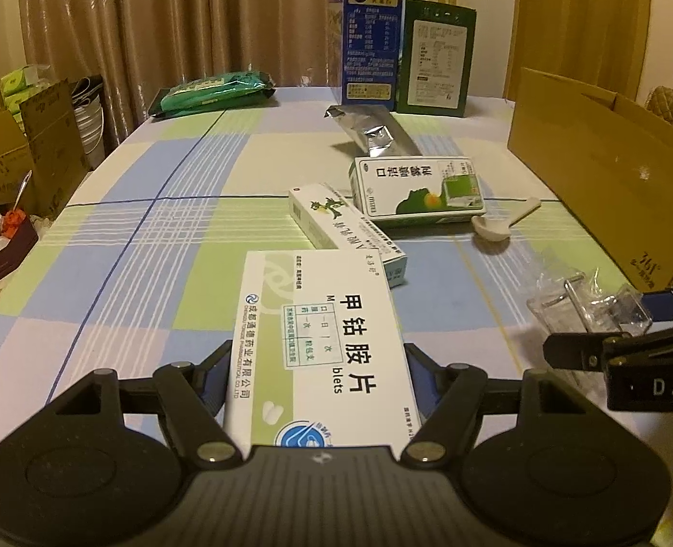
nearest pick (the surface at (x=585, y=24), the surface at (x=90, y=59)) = the surface at (x=585, y=24)
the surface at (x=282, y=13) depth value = 116.8 cm
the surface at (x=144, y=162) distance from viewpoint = 39.6 cm
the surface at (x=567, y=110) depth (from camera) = 31.0 cm
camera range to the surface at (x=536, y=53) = 61.7 cm
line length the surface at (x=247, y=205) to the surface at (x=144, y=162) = 19.3 cm
